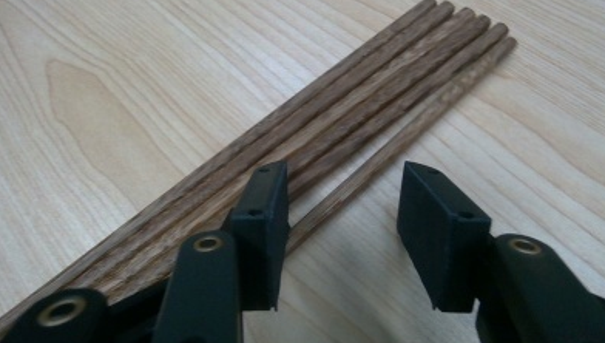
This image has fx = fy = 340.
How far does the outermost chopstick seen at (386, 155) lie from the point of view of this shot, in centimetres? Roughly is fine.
Estimated at 12 cm.
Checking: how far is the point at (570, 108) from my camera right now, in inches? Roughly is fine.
Looks like 5 in.
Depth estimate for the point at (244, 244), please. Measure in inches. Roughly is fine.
Roughly 3 in.
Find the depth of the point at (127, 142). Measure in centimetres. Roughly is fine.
13 cm or so.
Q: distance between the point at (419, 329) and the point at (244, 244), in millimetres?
Approximately 61 mm.
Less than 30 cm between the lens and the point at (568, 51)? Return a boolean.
true
